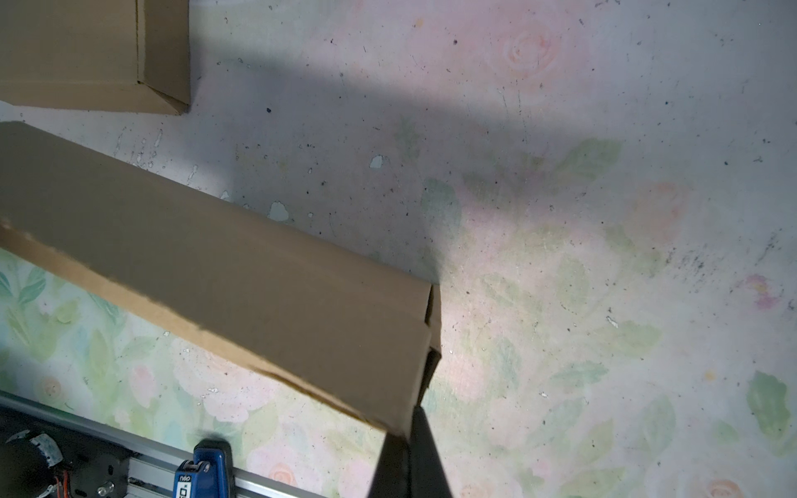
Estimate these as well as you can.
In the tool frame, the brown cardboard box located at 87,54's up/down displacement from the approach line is 124 mm up.
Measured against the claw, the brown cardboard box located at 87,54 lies left.
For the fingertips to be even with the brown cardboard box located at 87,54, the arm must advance 208 mm.
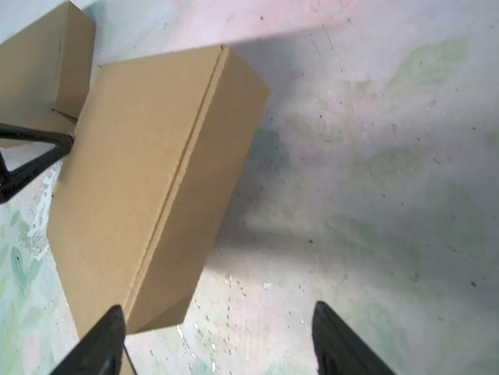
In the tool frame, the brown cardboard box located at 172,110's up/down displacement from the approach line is 53 mm up.
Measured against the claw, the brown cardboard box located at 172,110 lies left.
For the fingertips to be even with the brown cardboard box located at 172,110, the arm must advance 80 mm.
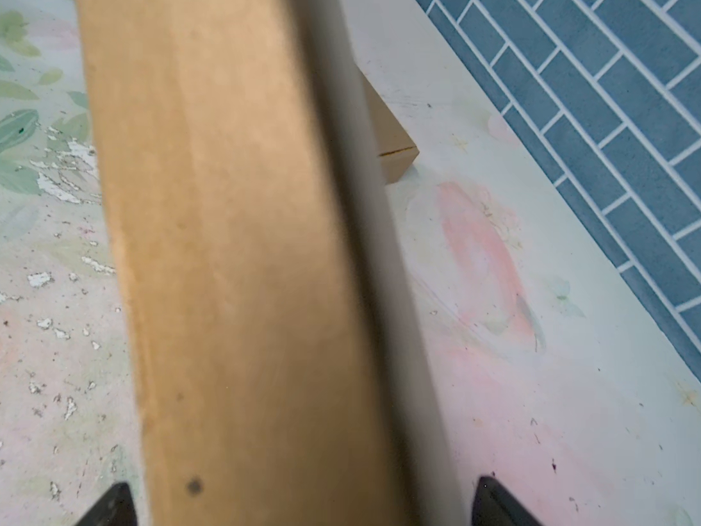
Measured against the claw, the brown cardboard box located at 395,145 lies right.
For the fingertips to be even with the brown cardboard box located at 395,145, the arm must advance 332 mm.
